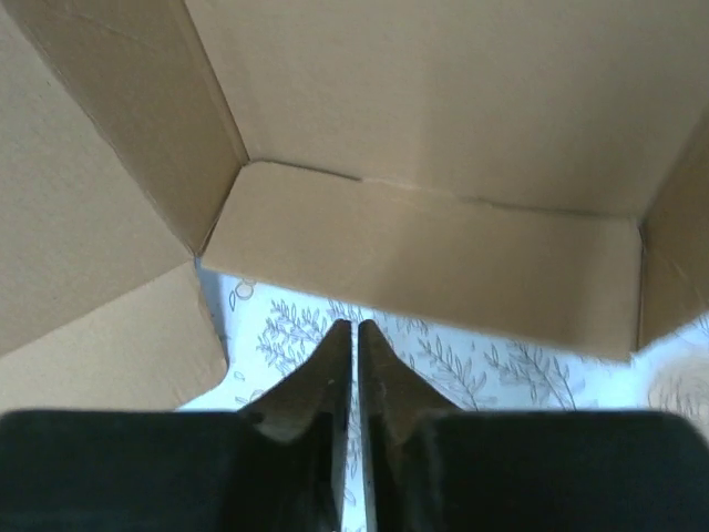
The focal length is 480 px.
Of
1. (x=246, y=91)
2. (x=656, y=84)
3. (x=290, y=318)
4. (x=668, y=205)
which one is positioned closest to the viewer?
(x=656, y=84)

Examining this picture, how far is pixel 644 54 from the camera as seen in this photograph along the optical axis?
0.134m

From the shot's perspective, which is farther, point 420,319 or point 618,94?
point 420,319

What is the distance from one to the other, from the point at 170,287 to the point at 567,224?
18.5cm

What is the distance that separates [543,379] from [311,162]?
0.452ft

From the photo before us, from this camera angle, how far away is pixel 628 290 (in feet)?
0.588

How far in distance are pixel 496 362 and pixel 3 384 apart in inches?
9.44

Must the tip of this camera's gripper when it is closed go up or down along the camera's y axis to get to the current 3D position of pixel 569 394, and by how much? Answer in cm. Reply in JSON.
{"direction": "down", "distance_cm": 3.1}

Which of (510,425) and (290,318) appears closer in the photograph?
(510,425)

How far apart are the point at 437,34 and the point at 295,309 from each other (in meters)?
0.129

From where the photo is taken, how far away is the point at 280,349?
21.9cm

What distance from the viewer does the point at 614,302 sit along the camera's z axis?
0.180m

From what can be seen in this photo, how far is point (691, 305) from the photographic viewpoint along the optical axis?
144 millimetres

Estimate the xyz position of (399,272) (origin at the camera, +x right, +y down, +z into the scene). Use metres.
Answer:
(0.019, 0.003, 0.204)

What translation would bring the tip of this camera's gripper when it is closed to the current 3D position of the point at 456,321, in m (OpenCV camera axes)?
(0.042, 0.003, 0.045)

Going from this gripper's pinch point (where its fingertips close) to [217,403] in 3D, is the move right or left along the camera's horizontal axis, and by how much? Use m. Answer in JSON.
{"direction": "left", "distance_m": 0.063}

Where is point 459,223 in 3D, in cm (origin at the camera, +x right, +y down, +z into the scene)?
(4.5, -1.8, 20.5)

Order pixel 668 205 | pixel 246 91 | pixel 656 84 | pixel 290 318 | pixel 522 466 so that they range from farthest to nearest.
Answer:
1. pixel 290 318
2. pixel 246 91
3. pixel 668 205
4. pixel 656 84
5. pixel 522 466

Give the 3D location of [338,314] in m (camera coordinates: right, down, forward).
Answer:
(-0.007, 0.022, 0.217)

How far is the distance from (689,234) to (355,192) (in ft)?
0.422

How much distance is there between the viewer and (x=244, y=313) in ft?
0.744

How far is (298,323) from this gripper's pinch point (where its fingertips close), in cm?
7.5

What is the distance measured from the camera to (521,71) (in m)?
0.151

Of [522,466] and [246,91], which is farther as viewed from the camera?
[246,91]

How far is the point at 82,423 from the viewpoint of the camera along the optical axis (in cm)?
3.4

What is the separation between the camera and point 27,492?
0.100ft

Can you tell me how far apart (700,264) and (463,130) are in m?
0.088
